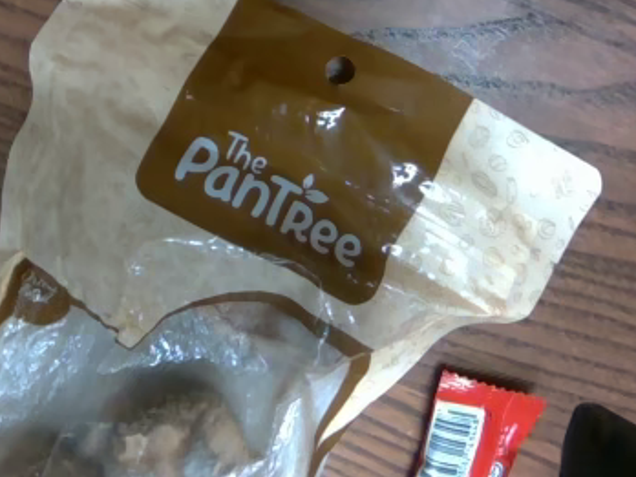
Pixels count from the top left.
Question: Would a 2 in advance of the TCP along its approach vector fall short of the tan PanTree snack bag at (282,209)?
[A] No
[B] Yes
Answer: B

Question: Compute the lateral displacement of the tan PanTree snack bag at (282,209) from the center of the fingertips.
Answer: Right 0.4 in

